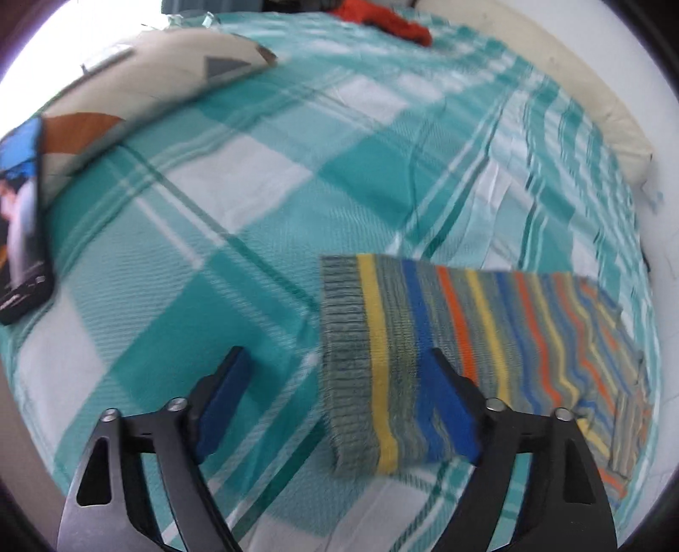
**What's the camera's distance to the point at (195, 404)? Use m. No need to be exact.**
The depth is 0.07 m.

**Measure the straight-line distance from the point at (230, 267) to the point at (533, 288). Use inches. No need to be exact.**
My estimate is 9 in.

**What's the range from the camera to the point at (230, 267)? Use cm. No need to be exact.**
About 12 cm.

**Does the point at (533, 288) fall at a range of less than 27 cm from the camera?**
Yes

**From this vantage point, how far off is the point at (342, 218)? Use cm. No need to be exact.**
Looks like 15 cm.

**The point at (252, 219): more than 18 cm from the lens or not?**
No

